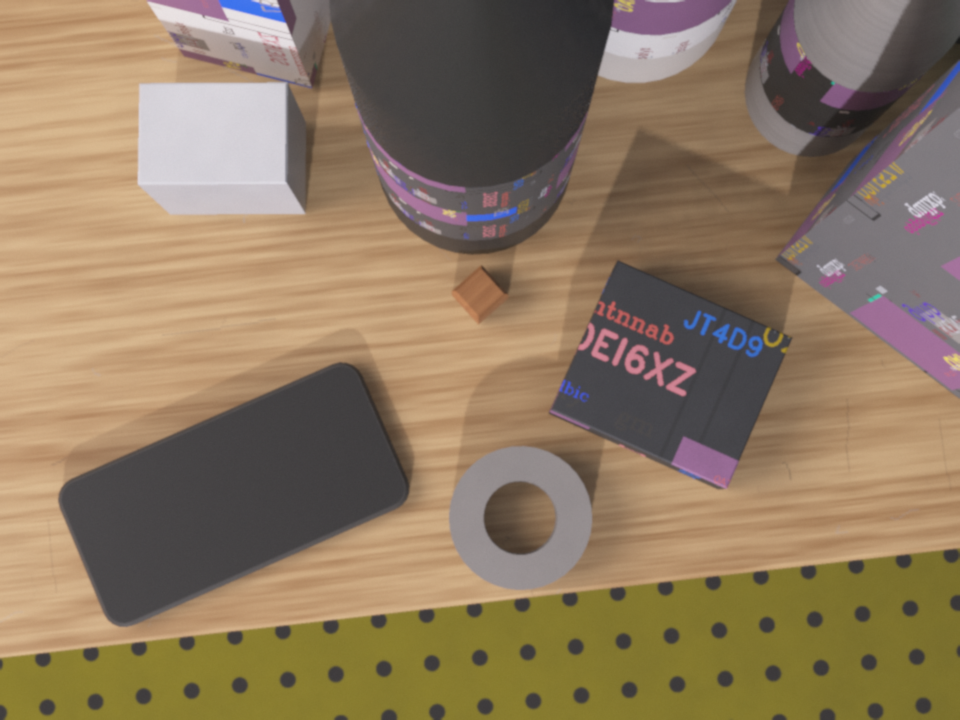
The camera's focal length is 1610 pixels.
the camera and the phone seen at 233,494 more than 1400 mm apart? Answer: No.
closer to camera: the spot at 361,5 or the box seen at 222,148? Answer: The spot at 361,5.
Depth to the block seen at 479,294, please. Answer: 704 mm.
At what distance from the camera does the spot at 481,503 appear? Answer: 694 mm.
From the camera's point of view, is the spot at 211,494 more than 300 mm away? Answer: Yes.
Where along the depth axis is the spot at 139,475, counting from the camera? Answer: 706 mm.
